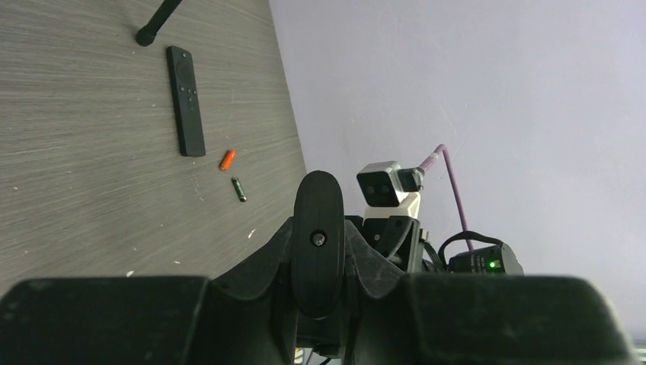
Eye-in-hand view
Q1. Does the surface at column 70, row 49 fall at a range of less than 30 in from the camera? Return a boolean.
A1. True

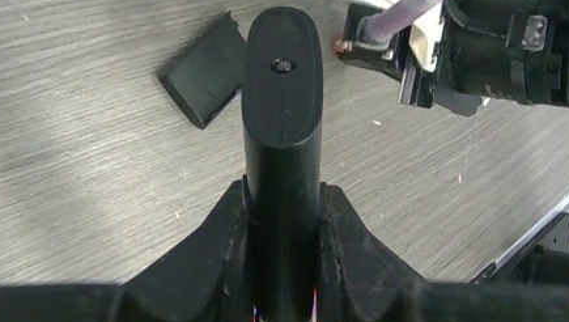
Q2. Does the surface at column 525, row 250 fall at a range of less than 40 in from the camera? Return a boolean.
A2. True

